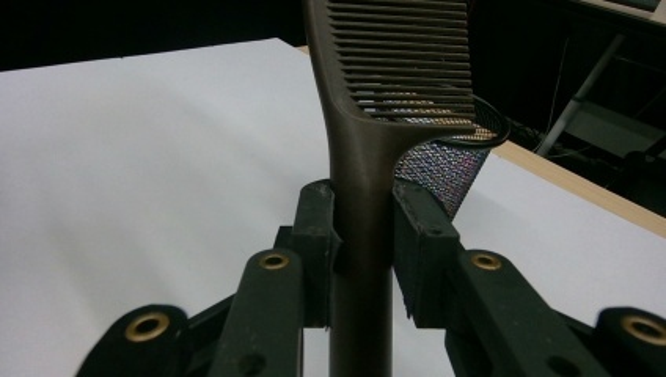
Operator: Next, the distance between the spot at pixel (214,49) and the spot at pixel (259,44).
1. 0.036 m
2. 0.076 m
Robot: 2
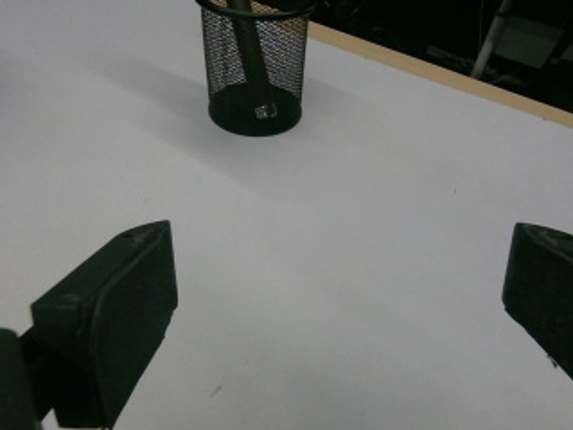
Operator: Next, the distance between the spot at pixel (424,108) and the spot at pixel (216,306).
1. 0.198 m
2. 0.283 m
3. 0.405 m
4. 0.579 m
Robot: 2
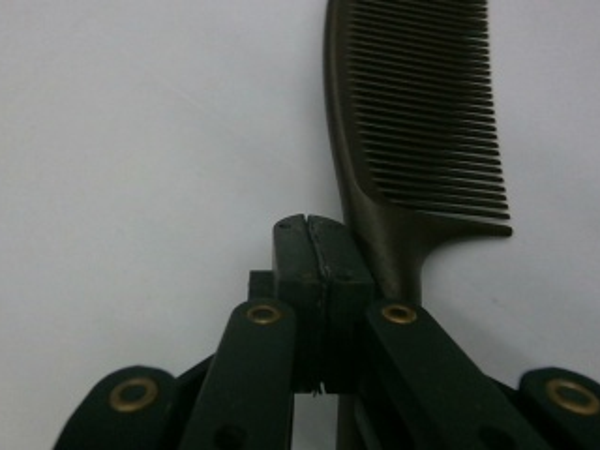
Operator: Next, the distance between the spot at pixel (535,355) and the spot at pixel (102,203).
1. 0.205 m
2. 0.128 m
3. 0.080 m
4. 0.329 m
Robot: 2
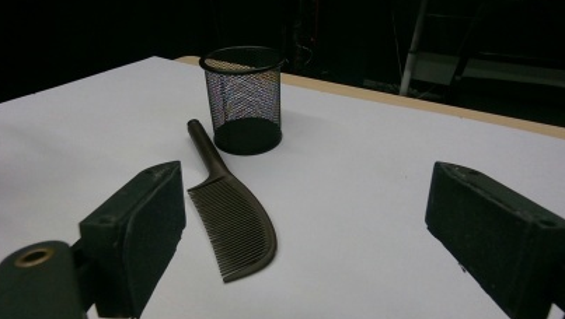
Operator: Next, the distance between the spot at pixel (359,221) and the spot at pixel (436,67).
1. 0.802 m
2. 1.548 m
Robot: 2
